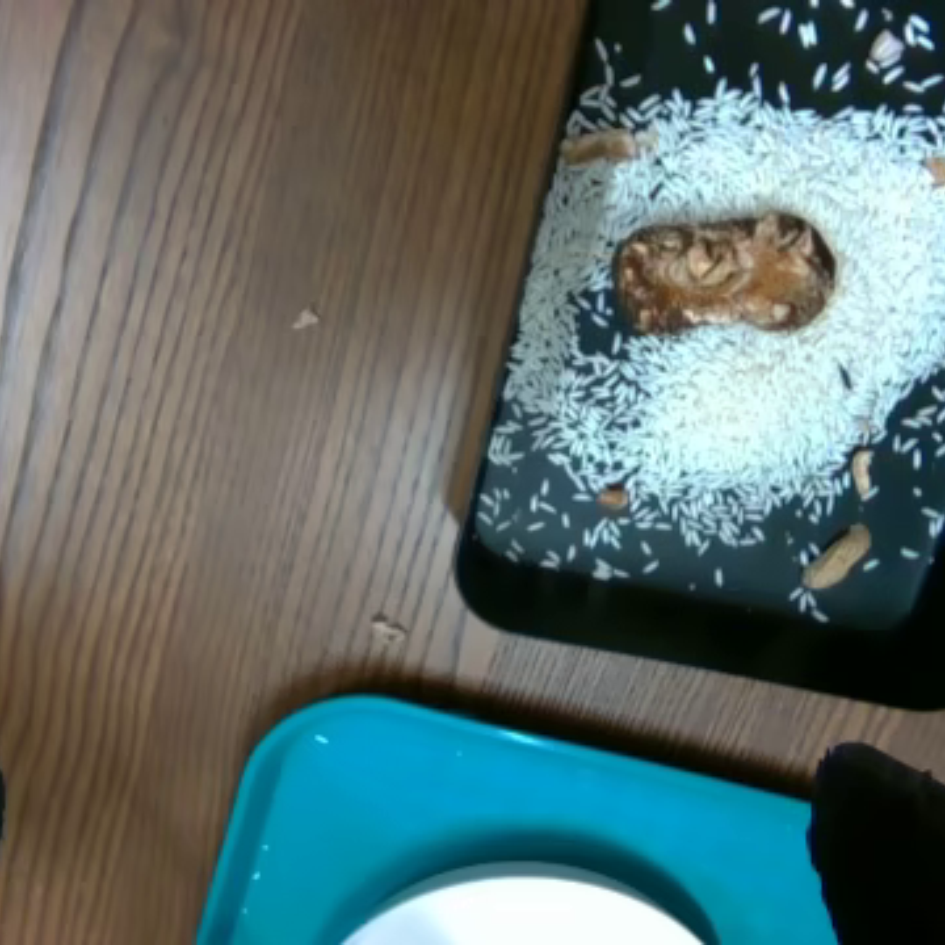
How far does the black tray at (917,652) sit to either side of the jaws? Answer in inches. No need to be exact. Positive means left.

-7

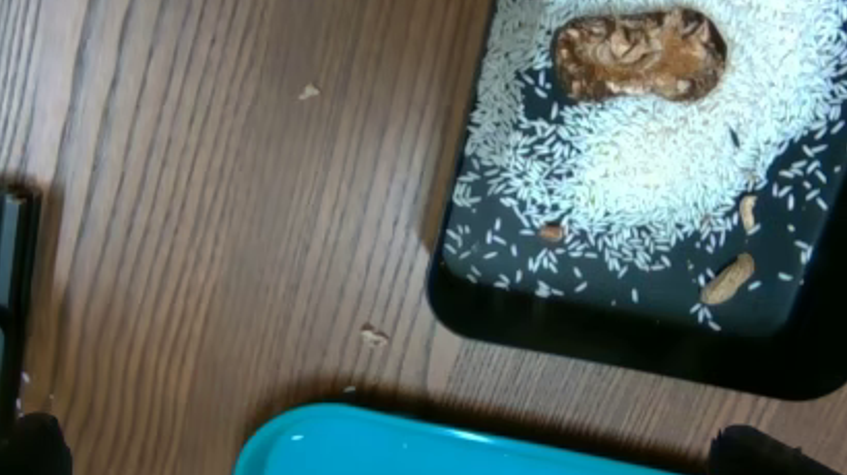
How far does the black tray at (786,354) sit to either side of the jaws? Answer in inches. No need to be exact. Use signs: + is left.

-7

